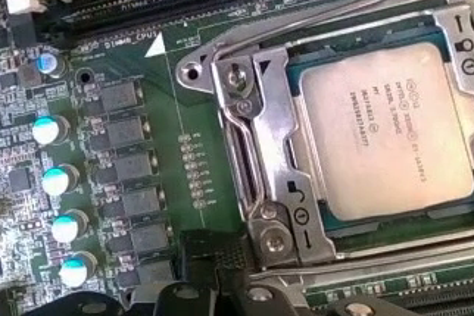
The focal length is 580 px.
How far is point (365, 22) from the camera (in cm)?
15.8
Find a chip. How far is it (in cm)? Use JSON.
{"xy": [389, 150], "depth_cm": 15.2}
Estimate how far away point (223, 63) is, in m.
0.165
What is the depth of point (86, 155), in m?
0.173
